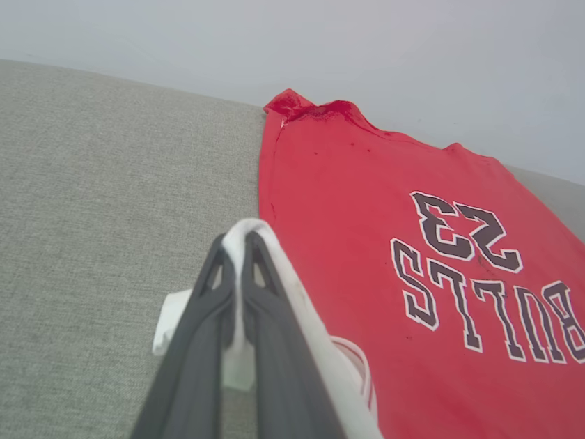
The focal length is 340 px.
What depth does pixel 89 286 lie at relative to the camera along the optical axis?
0.591ft

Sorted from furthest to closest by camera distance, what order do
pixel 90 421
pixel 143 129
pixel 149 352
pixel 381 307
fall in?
pixel 143 129
pixel 381 307
pixel 149 352
pixel 90 421

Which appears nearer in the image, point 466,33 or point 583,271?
point 583,271

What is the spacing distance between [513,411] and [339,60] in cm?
51.4

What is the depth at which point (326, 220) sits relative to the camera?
0.28 meters

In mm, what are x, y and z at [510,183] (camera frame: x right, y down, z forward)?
(264, -44, 439)

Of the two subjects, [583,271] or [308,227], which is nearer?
[308,227]

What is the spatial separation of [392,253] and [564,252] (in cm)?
20.2

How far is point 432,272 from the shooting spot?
0.879 feet

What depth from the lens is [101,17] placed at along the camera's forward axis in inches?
18.75

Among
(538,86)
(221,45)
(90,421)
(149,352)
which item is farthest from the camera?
(538,86)

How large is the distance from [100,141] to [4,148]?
7.0 cm

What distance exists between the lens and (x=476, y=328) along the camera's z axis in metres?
0.24

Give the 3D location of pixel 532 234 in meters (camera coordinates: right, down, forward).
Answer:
(0.234, 0.015, 0.355)

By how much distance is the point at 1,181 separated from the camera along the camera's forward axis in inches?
8.34

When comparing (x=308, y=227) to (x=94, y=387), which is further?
(x=308, y=227)

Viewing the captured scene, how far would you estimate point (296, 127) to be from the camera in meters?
0.38

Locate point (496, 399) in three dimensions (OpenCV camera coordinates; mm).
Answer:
(118, 105, 207)

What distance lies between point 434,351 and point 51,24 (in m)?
0.65

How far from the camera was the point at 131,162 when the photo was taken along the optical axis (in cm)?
26.2

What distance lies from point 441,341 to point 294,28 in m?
0.48

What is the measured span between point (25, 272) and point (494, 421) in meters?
0.27

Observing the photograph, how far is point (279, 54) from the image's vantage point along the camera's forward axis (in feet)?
1.78
